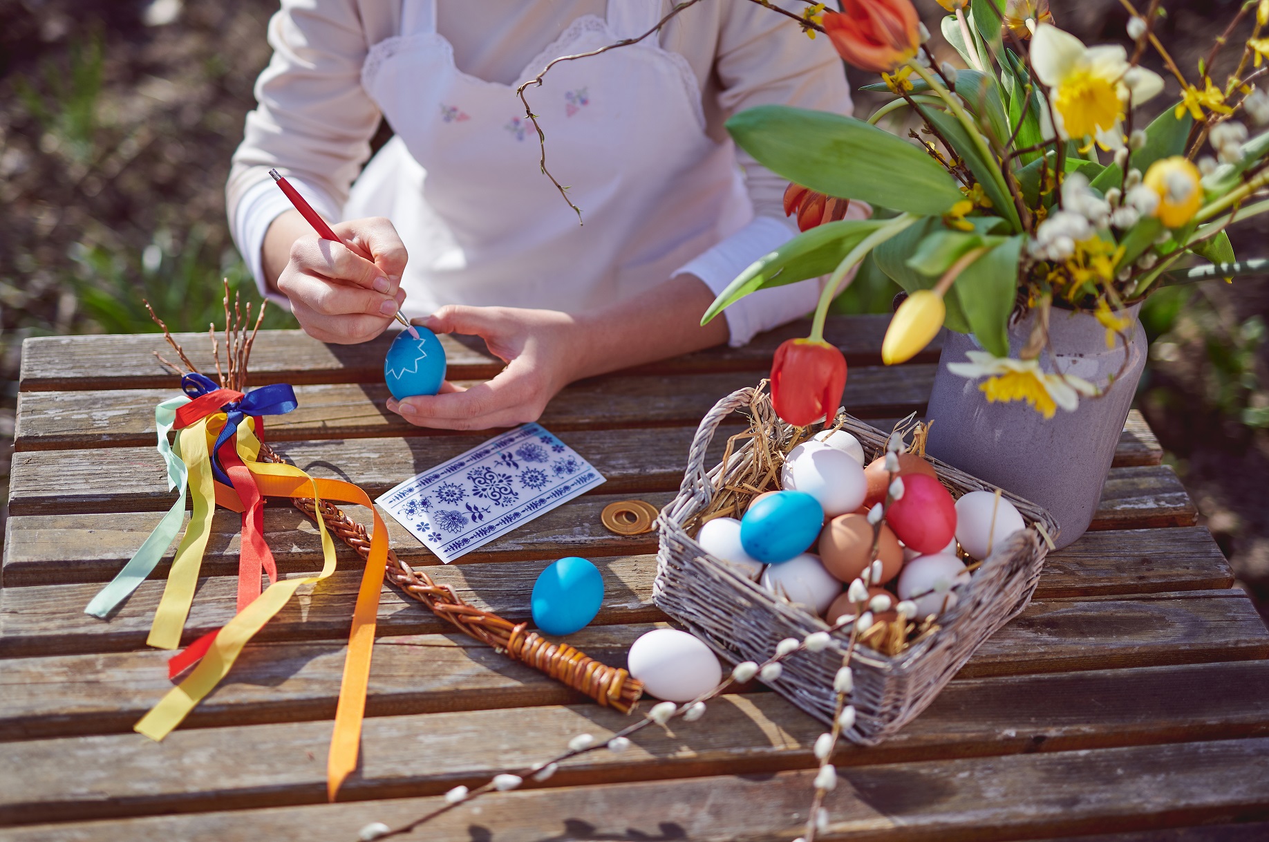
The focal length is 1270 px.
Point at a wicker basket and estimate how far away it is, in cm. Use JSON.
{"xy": [774, 617], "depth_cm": 78.5}
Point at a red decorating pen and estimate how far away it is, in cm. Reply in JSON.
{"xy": [325, 230], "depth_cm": 95.8}
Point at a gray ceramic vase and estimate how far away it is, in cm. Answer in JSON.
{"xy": [1027, 435], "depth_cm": 85.7}
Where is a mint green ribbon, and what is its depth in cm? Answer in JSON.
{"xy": [160, 532], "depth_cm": 89.2}
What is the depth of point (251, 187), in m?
1.170
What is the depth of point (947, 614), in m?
0.761
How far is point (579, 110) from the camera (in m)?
1.141
